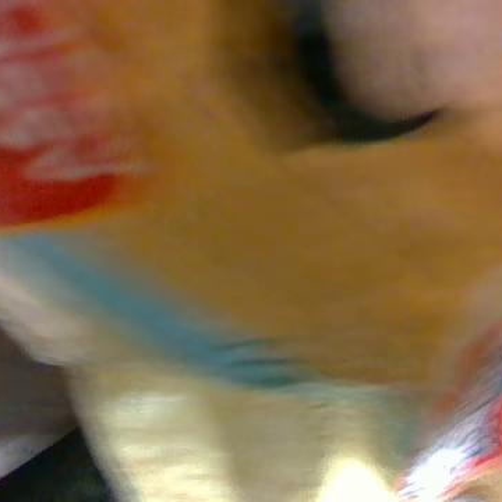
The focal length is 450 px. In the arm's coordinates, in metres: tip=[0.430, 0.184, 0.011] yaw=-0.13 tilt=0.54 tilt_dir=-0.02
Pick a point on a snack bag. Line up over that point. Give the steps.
Snack bag: pixel (62, 131)
Going straight down, the gripper lands at: (275, 367)
Offset right in the picture: about -0.037 m
Offset up in the picture: about 0.059 m
Picture right, in the arm's axes = (cos(yaw), sin(yaw)) = (cos(-0.13), sin(-0.13)) = (0.992, -0.130)
Picture up, in the arm's axes = (-sin(yaw), cos(yaw)) = (0.130, 0.992)
Move = offset right * picture right + offset up * picture up = -0.037 * (0.992, -0.130) + 0.059 * (0.130, 0.992) = (-0.029, 0.063) m
Target = tip + move = (0.430, 0.184) + (-0.029, 0.063) = (0.401, 0.247) m
Length of the move = sqrt((-0.029)^2 + 0.063^2) = 0.069 m
Lined up before moving (within 0.02 m)? 0.069 >= 0.02, so no
